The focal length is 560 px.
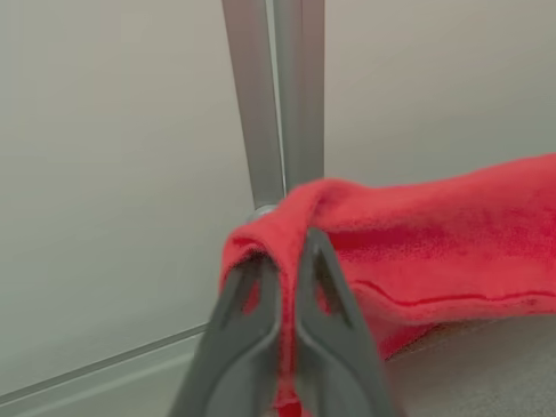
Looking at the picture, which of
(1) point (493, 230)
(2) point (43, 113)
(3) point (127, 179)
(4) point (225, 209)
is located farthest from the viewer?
(4) point (225, 209)

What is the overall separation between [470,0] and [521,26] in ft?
0.199

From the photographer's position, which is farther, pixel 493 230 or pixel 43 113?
pixel 43 113

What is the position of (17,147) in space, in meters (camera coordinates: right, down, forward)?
(-0.189, -0.044, 0.402)

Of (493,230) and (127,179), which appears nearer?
(493,230)

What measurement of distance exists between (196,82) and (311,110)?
10.0 cm

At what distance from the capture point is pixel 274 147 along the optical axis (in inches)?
18.67

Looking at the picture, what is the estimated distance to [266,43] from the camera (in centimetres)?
40.7

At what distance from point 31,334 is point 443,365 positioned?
40.6 centimetres

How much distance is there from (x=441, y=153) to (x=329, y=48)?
0.175m

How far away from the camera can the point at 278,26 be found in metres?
0.400

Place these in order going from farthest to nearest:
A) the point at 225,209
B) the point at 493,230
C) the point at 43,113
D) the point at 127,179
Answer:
the point at 225,209, the point at 127,179, the point at 43,113, the point at 493,230

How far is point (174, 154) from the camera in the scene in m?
0.448

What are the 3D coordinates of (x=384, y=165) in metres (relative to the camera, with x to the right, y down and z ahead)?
(0.100, -0.041, 0.526)

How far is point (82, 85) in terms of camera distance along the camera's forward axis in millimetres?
385

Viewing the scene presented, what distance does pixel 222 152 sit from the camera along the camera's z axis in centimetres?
46.1

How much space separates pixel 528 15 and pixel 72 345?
20.56 inches

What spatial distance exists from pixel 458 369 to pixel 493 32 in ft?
0.951

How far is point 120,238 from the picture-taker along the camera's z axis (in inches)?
19.27

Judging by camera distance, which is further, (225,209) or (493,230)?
(225,209)

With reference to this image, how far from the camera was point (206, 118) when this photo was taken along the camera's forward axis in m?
0.434

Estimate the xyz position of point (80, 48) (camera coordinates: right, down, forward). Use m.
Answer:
(-0.130, -0.106, 0.367)

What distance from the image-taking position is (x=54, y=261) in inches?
19.01
